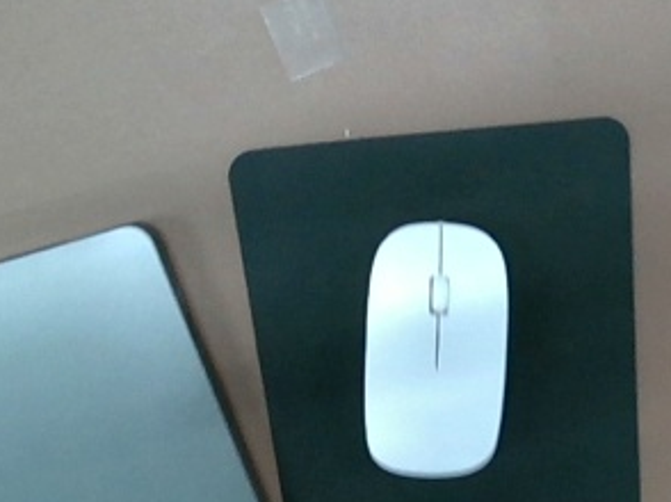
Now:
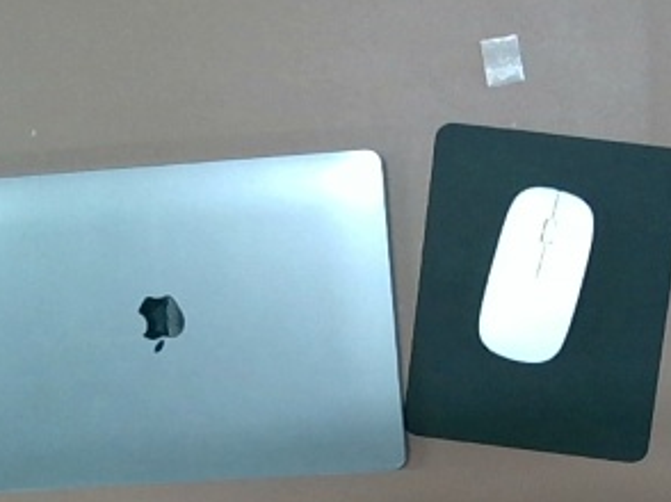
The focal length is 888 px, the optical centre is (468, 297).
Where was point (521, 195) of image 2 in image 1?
[385, 243]
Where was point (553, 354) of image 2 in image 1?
[486, 455]
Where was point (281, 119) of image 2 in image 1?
out of view
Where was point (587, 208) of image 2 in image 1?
[489, 240]
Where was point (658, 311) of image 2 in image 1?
[622, 356]
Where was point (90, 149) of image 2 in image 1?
out of view
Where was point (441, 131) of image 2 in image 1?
[236, 166]
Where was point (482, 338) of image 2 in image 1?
[379, 460]
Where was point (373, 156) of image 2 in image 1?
[140, 235]
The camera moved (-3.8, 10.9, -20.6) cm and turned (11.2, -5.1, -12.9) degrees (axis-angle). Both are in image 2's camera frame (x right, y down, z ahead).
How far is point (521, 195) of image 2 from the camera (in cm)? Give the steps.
In image 1: (385, 243)
Lens distortion: small
With the camera's turn undone = (385, 243) rotated by (-11.2, 5.1, 12.9) degrees = (458, 408)
Shift in y = 408 - 195 = 213 px
Pixels from centre = 408 - 297 = 111 px
Depth = (focal length * move down - pixels from centre * move ahead) / shift = (888 * 10.9 - 111 * (-20.6)) / 213 = (9679.2 - (-2286.6)) / 213 = 11965.8 / 213 = 56.2 cm
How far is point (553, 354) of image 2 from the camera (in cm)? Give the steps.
In image 1: (486, 455)
Lens distortion: small
With the camera's turn undone = (486, 455) rotated by (-11.2, 5.1, 12.9) degrees = (510, 652)
Shift in y = 652 - 354 = 298 px
Pixels from centre = 652 - 297 = 355 px
Depth = (focal length * move down - pixels from centre * move ahead) / shift = (888 * 10.9 - 355 * (-20.6)) / 298 = (9679.2 - (-7313)) / 298 = 16992.2 / 298 = 57.0 cm
